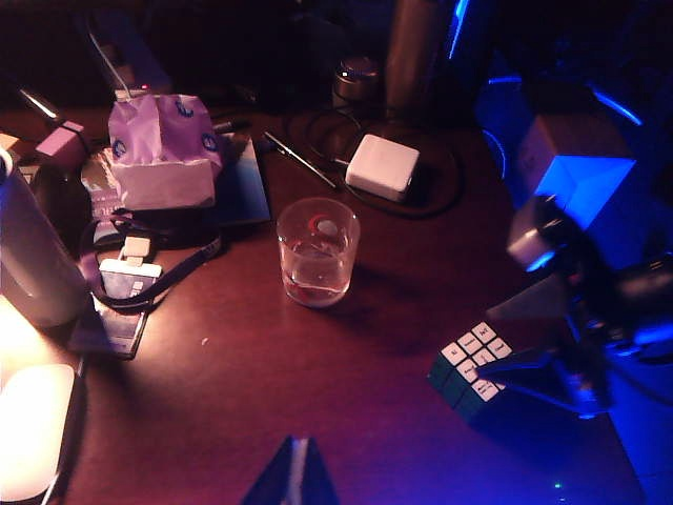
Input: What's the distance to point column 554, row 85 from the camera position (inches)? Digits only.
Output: 29.1
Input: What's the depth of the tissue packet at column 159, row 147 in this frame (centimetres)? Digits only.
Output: 49.5
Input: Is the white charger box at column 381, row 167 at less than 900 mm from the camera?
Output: yes
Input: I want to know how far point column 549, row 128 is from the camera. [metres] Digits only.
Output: 0.672
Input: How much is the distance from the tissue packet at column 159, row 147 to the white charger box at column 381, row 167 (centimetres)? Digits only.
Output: 25.9
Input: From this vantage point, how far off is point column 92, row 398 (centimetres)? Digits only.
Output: 43.4
